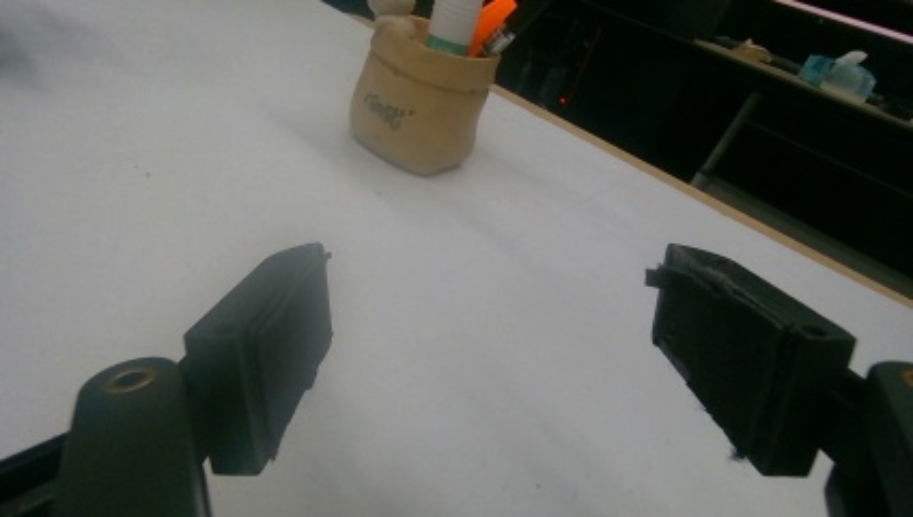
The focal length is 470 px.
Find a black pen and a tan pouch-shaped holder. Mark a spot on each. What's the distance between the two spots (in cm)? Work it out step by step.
Black pen: at (498, 39), depth: about 27.1 cm
Tan pouch-shaped holder: at (420, 95), depth: about 26.8 cm
Difference across the image: about 5.6 cm
Depth difference = 27.1 - 26.8 = 0.3 cm
Total distance = sqrt(difference across the image^2 + depth difference^2) = sqrt(5.6^2 + 0.3^2) = 5.6 cm
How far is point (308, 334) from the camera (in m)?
0.088
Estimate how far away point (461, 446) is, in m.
0.154
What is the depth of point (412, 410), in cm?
16.0
